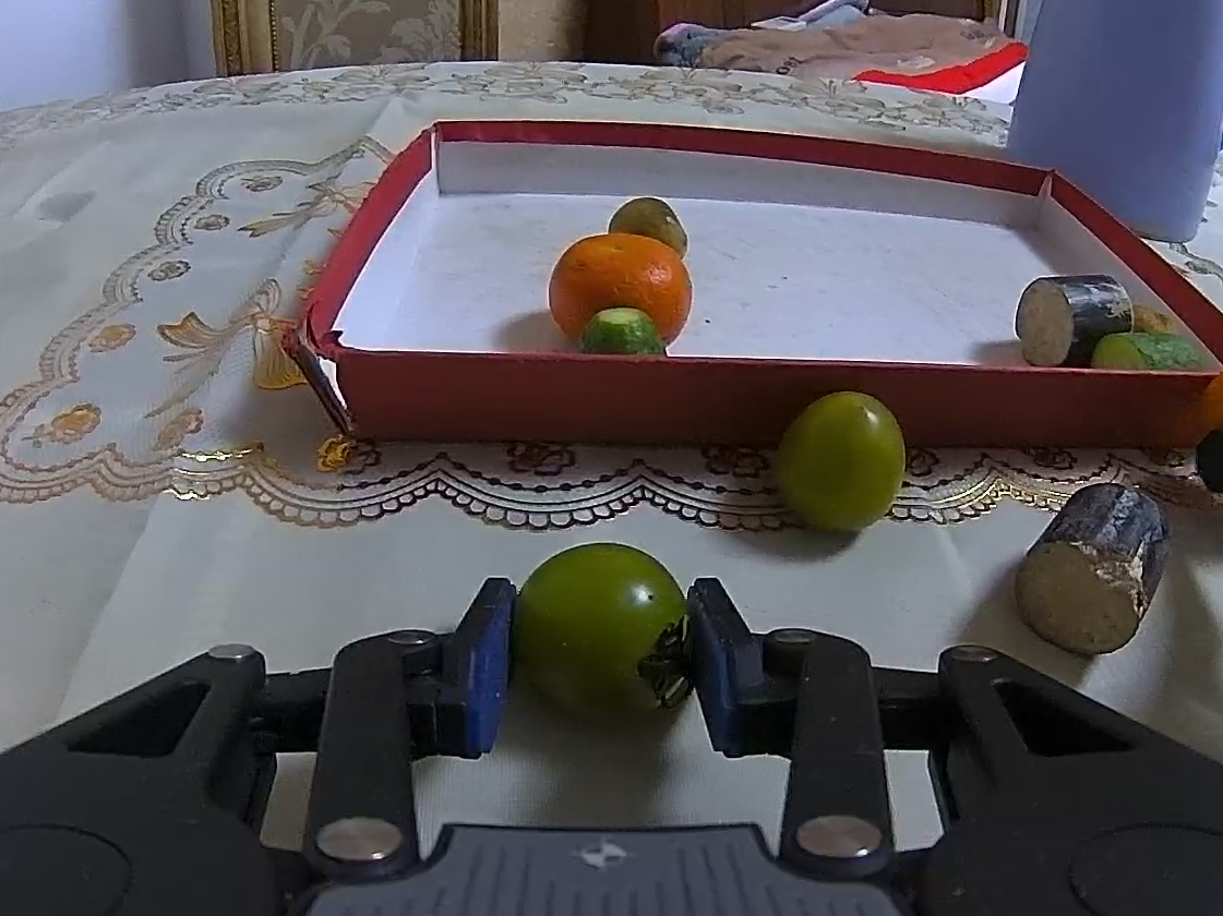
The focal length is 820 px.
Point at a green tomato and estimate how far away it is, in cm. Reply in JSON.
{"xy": [599, 624], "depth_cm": 13.3}
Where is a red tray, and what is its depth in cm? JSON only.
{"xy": [841, 265], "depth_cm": 32.4}
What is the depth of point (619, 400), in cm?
20.7
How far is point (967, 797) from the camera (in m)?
0.073
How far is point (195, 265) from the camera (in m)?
0.306
